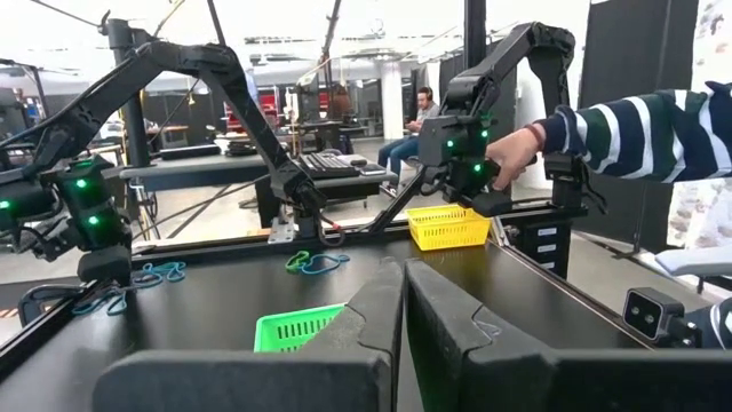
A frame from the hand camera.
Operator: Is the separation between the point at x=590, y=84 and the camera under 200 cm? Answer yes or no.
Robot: No
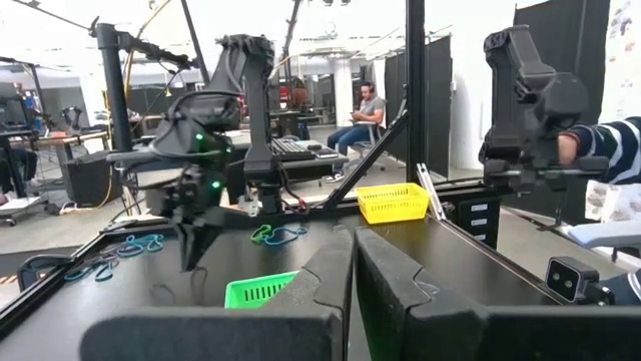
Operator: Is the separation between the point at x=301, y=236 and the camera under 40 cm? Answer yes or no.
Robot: No
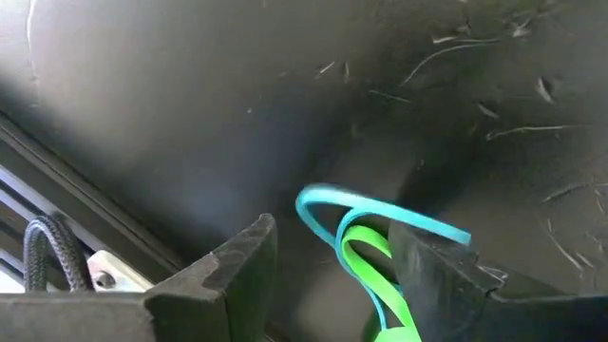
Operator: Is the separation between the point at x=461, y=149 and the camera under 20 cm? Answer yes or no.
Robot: Yes
